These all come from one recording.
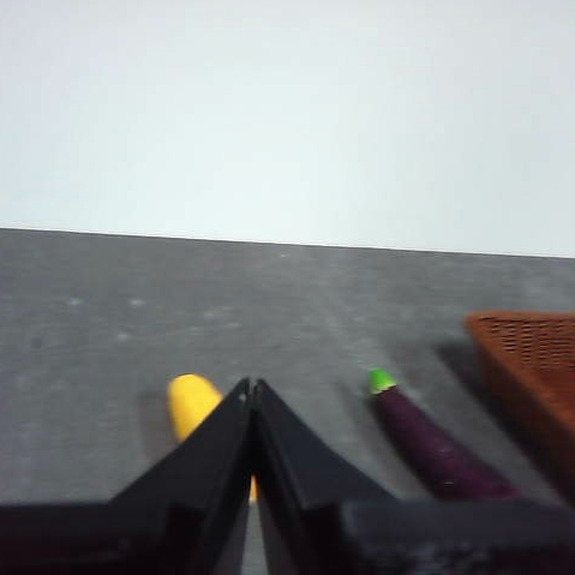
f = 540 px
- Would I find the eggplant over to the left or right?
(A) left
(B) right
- (B) right
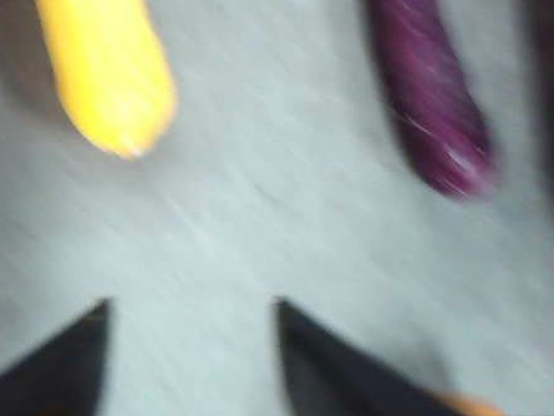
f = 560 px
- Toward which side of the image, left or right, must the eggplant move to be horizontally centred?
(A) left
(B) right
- (A) left
